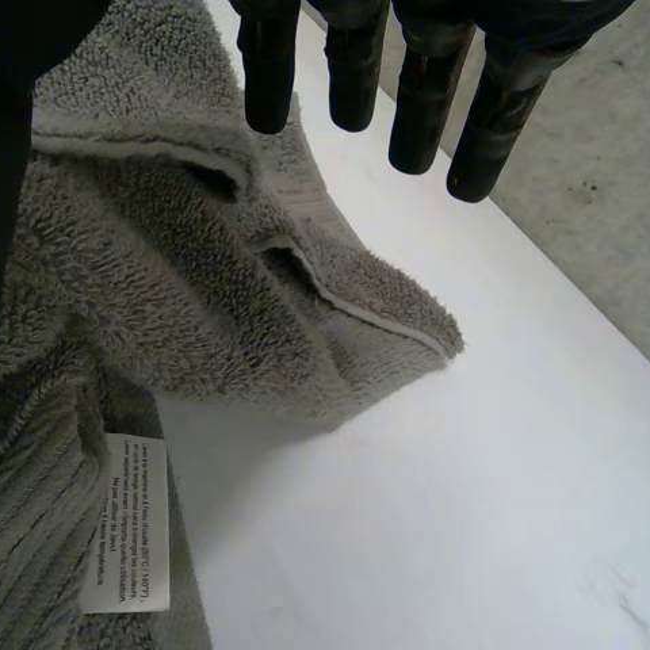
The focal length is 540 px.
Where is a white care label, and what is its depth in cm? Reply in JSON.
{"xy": [136, 520], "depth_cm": 14.8}
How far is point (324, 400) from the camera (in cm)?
21.7
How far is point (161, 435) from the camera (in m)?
0.17
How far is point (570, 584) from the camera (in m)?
0.23
